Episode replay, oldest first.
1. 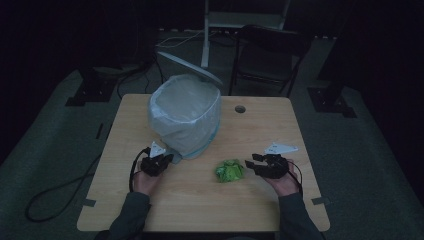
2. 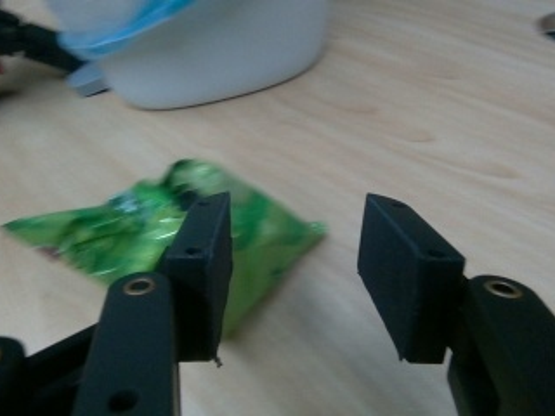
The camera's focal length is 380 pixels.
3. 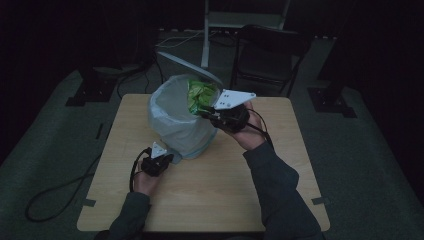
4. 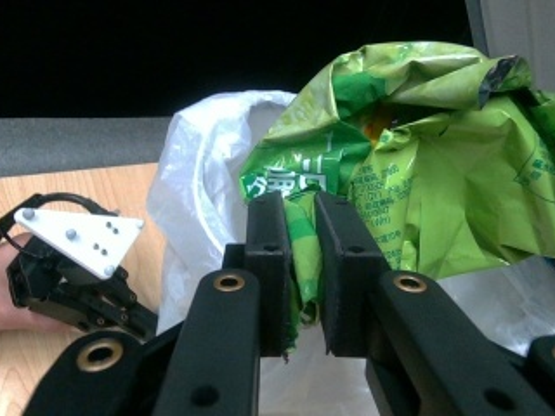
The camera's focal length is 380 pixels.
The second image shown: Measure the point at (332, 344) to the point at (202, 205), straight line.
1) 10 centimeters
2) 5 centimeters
1
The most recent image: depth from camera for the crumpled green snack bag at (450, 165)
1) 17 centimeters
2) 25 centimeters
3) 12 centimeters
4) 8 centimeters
3
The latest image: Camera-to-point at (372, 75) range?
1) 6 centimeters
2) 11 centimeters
2
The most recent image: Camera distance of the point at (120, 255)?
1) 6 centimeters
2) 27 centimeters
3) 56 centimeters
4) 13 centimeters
2
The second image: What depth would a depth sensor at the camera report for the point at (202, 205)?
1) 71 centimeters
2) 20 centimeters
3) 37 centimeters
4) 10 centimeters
4
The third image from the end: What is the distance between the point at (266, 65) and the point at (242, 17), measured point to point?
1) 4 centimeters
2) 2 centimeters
1
